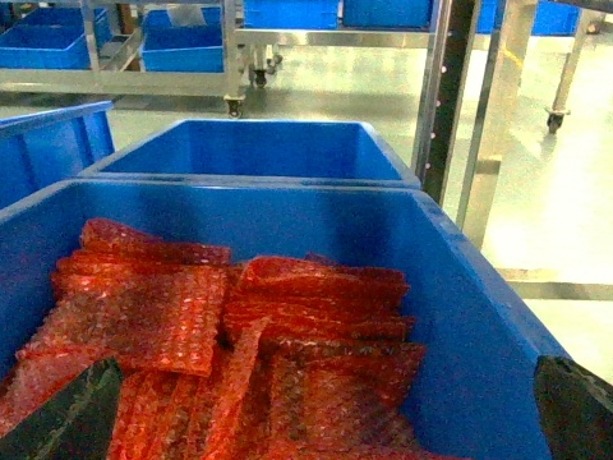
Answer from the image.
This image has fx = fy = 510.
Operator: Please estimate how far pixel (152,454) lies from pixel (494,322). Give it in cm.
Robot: Around 19.1 centimeters, point to point.
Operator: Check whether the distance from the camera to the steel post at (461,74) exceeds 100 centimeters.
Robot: no
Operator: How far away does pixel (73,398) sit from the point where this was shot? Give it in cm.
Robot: 8.0 centimeters.
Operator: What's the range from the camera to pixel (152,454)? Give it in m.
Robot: It's 0.265 meters away.
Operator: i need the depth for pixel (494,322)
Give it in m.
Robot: It's 0.258 meters away.
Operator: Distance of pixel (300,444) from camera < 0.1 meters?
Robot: no
